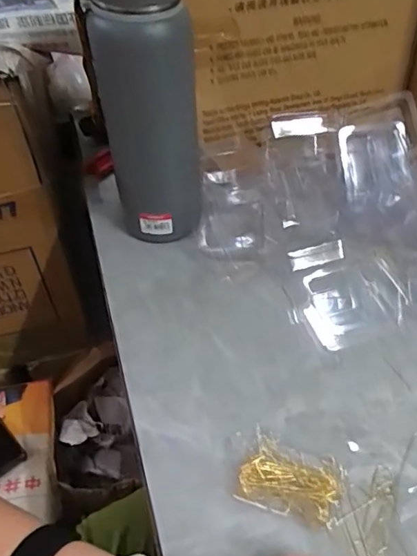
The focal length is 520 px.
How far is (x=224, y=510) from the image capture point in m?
0.356

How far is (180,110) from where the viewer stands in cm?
47.8

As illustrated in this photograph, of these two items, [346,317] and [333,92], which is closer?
[346,317]

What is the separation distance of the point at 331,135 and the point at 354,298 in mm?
188

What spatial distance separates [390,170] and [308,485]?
1.165 feet

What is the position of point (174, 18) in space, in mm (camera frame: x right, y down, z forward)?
(-25, -197, 411)

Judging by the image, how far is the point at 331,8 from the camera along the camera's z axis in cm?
53.7

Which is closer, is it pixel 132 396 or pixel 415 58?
pixel 132 396

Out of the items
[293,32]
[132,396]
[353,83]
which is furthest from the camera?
[353,83]

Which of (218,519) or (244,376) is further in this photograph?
(244,376)

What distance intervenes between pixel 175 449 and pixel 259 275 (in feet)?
0.654

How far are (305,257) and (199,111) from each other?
0.195 m

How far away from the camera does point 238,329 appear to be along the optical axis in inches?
18.77

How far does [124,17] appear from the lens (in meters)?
0.402

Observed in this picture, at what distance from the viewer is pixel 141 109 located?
0.492 meters

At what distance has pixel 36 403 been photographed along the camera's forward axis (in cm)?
76.1

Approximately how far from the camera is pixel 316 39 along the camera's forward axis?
55.5 centimetres

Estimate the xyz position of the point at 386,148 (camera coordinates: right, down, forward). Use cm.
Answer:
(19.4, -14.0, 56.0)

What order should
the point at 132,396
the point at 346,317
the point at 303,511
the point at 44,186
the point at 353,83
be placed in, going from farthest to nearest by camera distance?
the point at 44,186 → the point at 353,83 → the point at 346,317 → the point at 132,396 → the point at 303,511

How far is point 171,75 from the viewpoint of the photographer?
448 millimetres

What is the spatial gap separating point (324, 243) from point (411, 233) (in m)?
0.091

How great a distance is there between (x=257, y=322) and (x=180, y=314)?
0.073m

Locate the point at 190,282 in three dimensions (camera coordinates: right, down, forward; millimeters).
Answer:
(-17, 5, 520)
